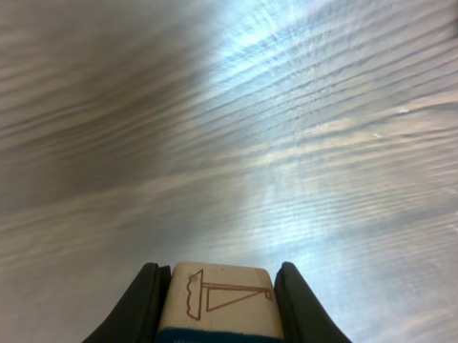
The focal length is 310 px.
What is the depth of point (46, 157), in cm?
18.0
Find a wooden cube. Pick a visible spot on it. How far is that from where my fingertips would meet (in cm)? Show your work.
Where the fingertips would meet: pixel (206, 281), depth ≈ 9.5 cm
Wooden cube: pixel (220, 304), depth ≈ 7.7 cm
Forward = object depth − fingertip depth = 7.7 − 9.5 = -1.8 cm
Right of the fingertips ≈ 0.4 cm
Down from the fingertips ≈ -0.1 cm
Total distance = √(forward² + right² + down²) = √((-1.8)² + 0.4² + (-0.1)²) = 1.8 cm
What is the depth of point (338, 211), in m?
0.201
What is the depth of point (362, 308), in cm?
22.9
